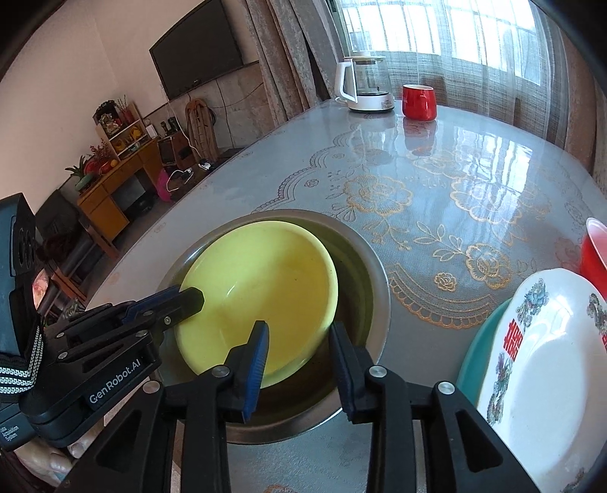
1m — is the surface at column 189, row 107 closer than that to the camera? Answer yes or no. no
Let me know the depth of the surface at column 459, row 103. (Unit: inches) Somewhere near 24.2in.
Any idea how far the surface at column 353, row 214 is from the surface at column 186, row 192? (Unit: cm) Around 145.8cm, point to point.
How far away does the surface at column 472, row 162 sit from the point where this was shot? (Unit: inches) The camera is 11.1in from the surface at column 472, row 162.
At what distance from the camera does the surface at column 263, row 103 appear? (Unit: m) Maybe 1.190m.
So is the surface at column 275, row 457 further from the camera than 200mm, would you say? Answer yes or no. no
